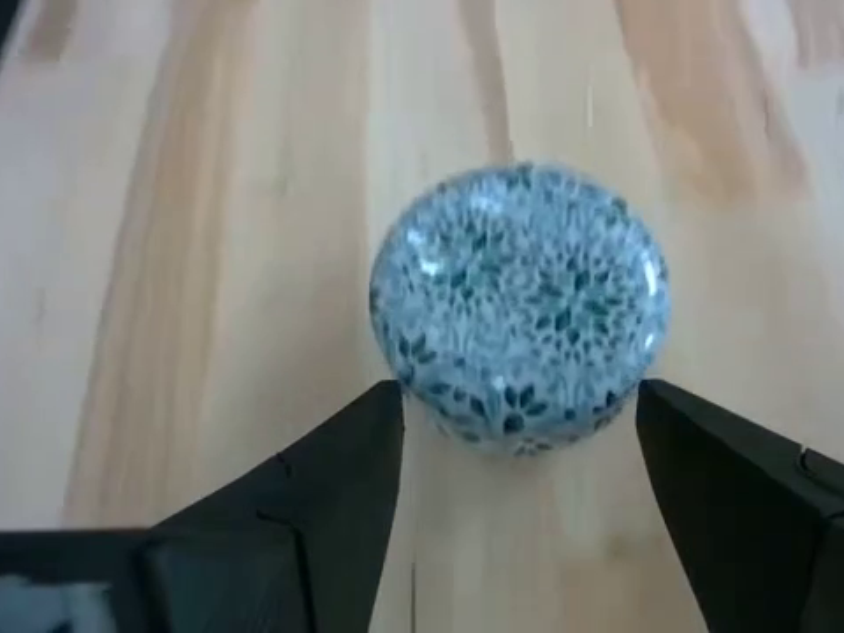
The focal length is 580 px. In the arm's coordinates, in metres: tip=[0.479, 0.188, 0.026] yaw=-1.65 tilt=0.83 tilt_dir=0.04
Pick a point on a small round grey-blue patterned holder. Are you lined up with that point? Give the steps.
Small round grey-blue patterned holder: pixel (517, 299)
Where the gripper would land if it went straight down: (534, 414)
Gap right in the image ~ -0.001 m
Gap up in the image ~ 0.014 m
Image right, in the arm's axes = (cos(yaw), sin(yaw)) = (cos(-1.65), sin(-1.65)) = (-0.079, -0.997)
Image up, in the arm's axes = (-sin(yaw), cos(yaw)) = (0.997, -0.079)
Move = gap right * image right + gap up * image up = -0.001 * (-0.079, -0.997) + 0.014 * (0.997, -0.079) = (0.014, 0.000) m
Target = tip + move = (0.479, 0.188) + (0.014, 0.000) = (0.493, 0.188) m
Length of the move = sqrt(0.014**2 + 0.000**2) = 0.014 m
Lined up (within 0.02 m)? 0.014 < 0.02, so yes
